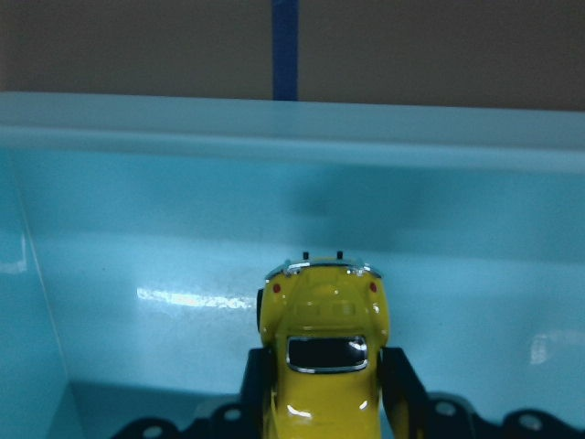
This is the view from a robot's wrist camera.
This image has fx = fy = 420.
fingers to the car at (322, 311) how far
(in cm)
3.2 cm.

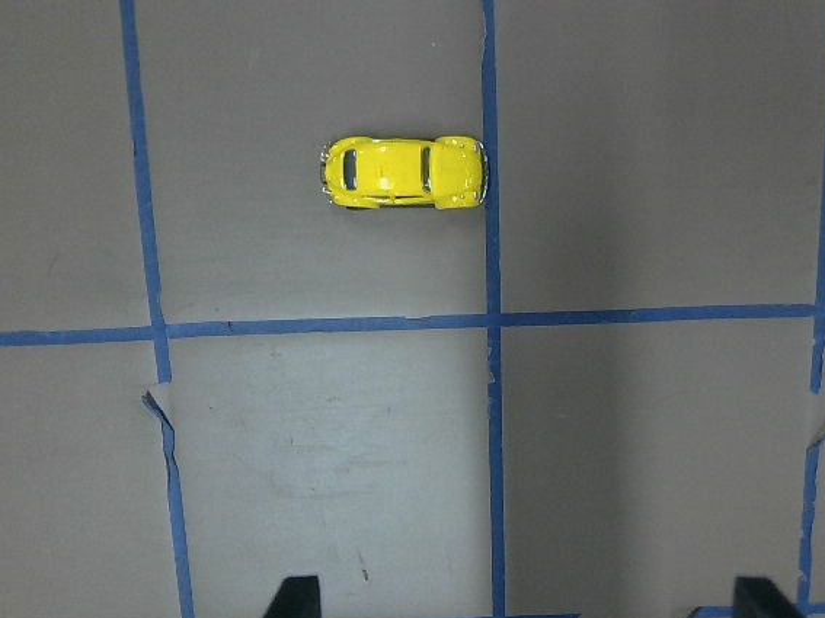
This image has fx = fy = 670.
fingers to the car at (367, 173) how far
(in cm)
34.9 cm.

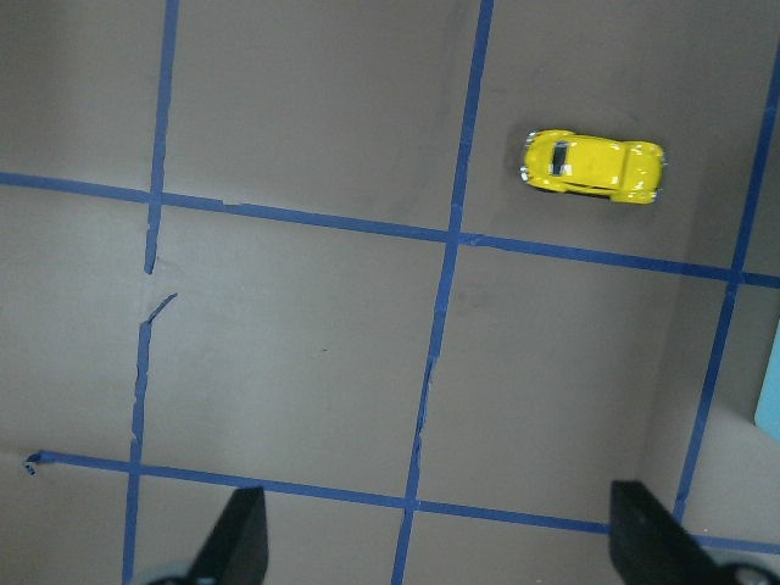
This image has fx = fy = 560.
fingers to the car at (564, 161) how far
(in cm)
34.8 cm.

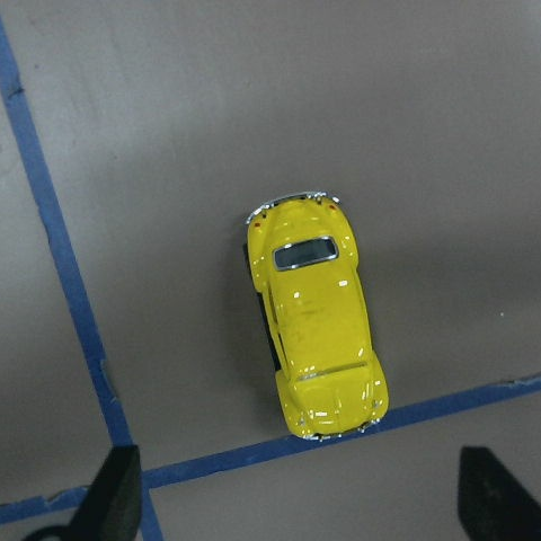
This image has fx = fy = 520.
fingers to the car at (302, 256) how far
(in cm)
8.0 cm.

